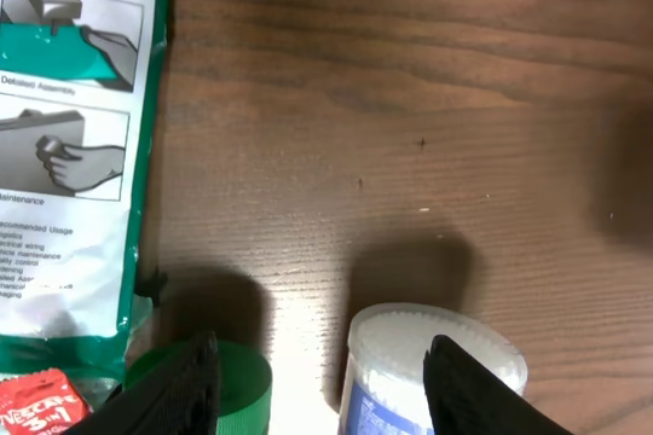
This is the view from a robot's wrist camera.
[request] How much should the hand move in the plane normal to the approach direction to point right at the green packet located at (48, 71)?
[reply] left by 0.11 meters / up by 0.06 meters
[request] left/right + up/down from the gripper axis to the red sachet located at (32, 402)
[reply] left by 0.12 meters / down by 0.07 meters
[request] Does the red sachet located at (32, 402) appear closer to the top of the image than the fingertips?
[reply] no
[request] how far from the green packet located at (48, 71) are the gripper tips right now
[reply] about 0.16 meters
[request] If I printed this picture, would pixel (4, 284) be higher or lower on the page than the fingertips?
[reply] higher
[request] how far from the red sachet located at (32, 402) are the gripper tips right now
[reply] about 0.15 meters
